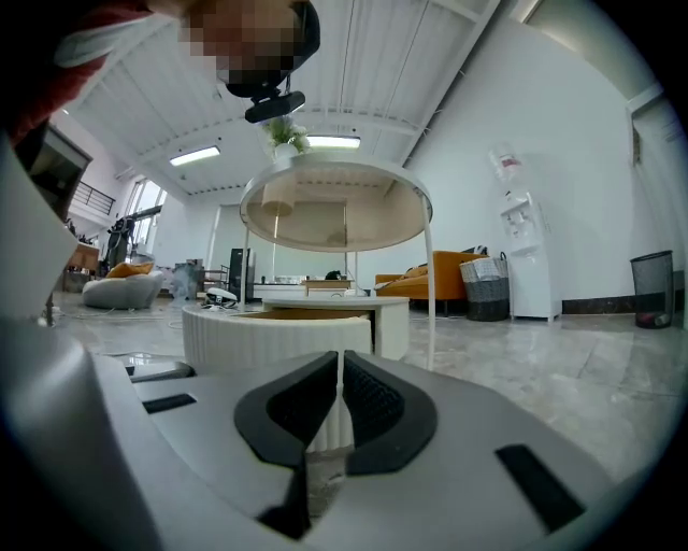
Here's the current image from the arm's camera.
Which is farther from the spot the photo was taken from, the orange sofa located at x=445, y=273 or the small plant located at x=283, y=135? The orange sofa, by depth.
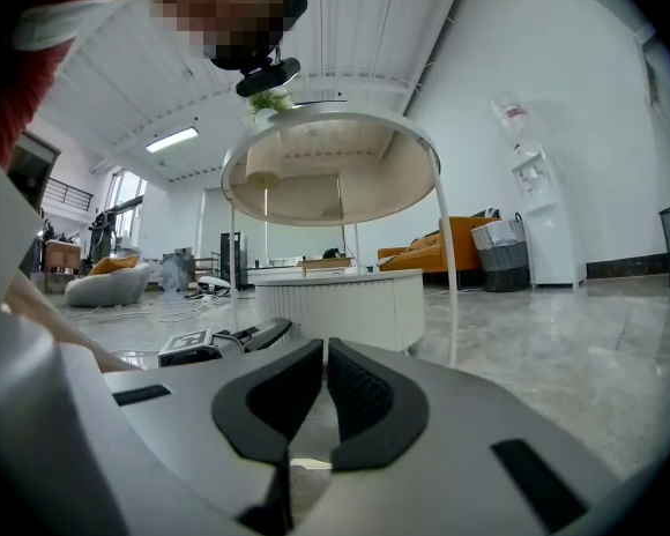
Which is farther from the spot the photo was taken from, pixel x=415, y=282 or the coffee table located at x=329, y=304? Pixel x=415, y=282, by depth.
